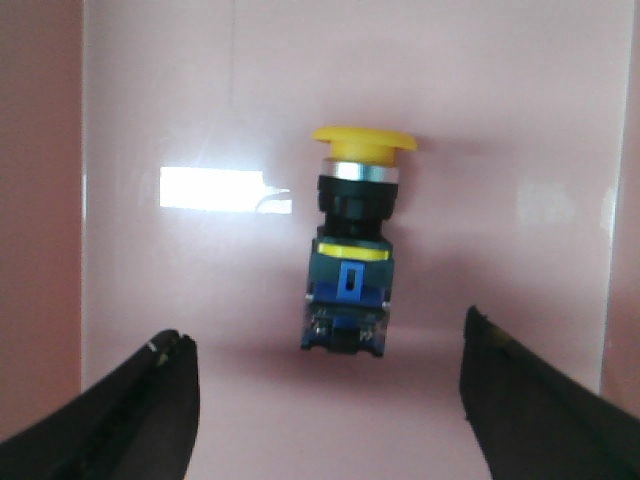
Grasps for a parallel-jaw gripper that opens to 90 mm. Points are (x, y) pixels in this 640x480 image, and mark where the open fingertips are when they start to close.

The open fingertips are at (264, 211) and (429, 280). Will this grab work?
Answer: Yes

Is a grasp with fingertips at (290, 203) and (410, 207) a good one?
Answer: Yes

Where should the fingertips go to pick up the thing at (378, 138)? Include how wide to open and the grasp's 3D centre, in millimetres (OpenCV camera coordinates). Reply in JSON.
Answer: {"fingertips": [[281, 227], [414, 242]], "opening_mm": 52, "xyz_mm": [12, 3, 192]}

